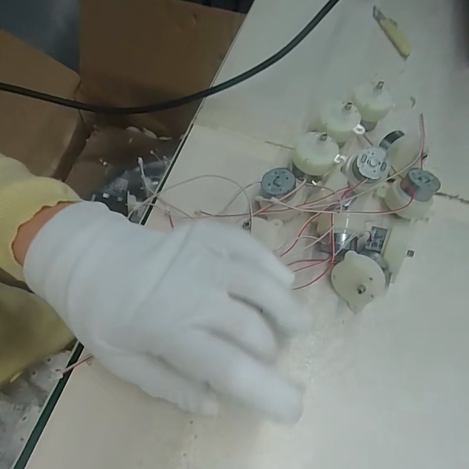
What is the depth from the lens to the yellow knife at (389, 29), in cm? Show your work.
Opposite edges: (373, 6), (409, 55)
True size parallel to the image plane ≈ 6.2 cm
Size in pixels = sqrt((409 - 373)^2 + (55 - 6)^2) = 61 px
Focal length ≈ 350 px
Distance from the camera = focal length * true size / size in pixels = 350 * 6.2 / 61 = 35.6 cm
